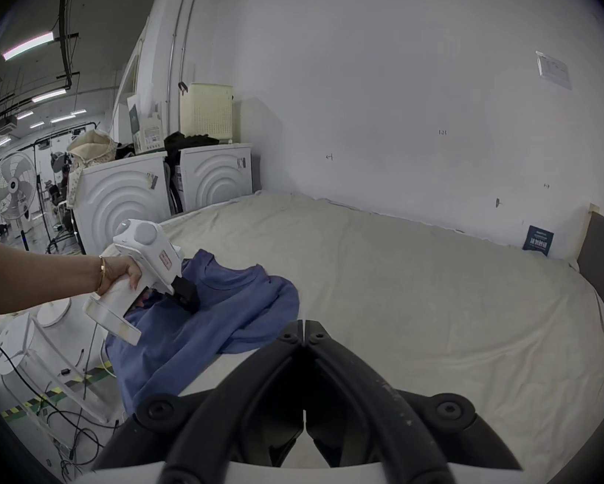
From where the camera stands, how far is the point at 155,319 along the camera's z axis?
0.329 m

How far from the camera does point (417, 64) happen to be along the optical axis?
681 mm

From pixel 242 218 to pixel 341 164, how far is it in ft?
2.195

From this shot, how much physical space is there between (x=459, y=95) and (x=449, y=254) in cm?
76.5

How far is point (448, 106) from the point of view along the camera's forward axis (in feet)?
2.260

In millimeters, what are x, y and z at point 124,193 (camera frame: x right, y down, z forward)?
(-909, -235, 800)

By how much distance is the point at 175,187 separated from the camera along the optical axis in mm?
1103

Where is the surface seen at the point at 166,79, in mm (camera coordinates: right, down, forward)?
(-1294, -1490, 1285)

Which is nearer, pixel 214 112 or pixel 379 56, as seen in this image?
pixel 379 56

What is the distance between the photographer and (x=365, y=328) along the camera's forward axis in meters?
0.360

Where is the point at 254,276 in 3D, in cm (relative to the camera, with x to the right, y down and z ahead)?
(-11.9, 8.5, 50.9)

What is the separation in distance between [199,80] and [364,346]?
2466 millimetres

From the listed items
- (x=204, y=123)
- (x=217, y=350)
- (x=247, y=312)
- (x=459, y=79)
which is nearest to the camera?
(x=217, y=350)

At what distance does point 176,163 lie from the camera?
103.2cm

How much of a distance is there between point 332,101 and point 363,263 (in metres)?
0.998

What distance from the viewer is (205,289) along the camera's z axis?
1.510ft

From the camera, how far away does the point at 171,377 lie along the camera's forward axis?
241mm

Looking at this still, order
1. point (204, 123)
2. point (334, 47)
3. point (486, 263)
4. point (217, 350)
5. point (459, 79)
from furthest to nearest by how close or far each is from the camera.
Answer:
point (204, 123), point (334, 47), point (459, 79), point (486, 263), point (217, 350)

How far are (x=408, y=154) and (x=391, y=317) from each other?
0.872 meters

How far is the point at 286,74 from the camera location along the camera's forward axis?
1136mm

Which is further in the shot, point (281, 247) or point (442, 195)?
point (442, 195)

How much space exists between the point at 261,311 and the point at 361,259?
1.065 ft

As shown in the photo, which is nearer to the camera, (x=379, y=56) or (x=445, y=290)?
(x=445, y=290)
